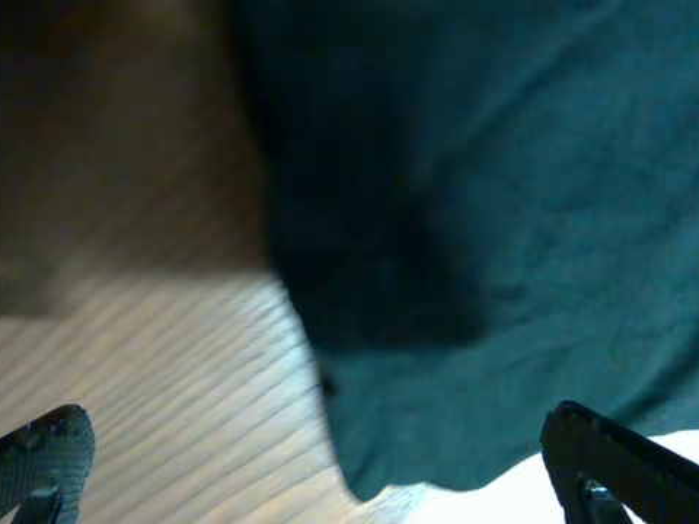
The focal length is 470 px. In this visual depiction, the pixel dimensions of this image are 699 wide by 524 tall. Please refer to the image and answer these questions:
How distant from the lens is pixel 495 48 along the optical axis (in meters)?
0.101

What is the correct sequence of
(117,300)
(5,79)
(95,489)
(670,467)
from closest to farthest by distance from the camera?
(670,467) → (5,79) → (117,300) → (95,489)

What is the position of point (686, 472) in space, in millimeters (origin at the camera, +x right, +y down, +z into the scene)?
(46, 29, 68)

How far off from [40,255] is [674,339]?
16.8cm

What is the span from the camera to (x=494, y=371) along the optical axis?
5.26 inches

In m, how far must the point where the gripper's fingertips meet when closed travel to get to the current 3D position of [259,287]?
0.038

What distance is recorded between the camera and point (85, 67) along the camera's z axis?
0.093m

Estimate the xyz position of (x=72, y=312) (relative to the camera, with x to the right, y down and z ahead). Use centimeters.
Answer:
(-6.9, 1.2, 11.2)

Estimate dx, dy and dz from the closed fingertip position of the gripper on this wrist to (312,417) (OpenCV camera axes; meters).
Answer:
(-0.004, 0.010, 0.039)

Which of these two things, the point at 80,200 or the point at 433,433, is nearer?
the point at 80,200

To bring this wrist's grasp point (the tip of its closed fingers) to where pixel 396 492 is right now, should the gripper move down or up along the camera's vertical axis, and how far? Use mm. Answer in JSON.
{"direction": "down", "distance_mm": 39}

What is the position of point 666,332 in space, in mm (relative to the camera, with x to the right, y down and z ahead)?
(87, 20, 135)

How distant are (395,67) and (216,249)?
0.057 metres

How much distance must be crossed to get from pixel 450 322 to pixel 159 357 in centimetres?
7.7

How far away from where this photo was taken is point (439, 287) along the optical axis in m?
0.121

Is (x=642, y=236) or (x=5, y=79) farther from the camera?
(x=642, y=236)

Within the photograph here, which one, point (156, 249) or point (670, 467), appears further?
point (156, 249)

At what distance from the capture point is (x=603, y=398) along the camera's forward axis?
5.56 inches

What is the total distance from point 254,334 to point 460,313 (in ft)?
0.177

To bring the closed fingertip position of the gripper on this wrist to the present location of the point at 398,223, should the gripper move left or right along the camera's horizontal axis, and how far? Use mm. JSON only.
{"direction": "right", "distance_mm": 18}

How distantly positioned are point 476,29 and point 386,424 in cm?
10.3

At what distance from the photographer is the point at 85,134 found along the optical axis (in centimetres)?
9.8

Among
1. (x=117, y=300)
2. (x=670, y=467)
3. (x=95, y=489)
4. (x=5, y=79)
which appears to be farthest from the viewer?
(x=95, y=489)

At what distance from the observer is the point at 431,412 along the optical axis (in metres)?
0.136

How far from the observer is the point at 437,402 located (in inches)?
5.32

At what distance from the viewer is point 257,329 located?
0.396 feet
